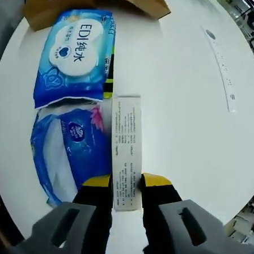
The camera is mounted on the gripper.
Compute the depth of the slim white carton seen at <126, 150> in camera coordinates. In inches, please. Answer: approximately 4.1 inches
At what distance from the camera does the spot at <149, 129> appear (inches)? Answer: approximately 7.0 inches
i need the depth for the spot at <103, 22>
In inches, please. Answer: approximately 5.3 inches
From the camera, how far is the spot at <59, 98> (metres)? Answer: approximately 0.125 metres
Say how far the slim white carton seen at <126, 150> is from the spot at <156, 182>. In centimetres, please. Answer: approximately 3.8 centimetres
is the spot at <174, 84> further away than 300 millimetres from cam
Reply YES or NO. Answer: NO
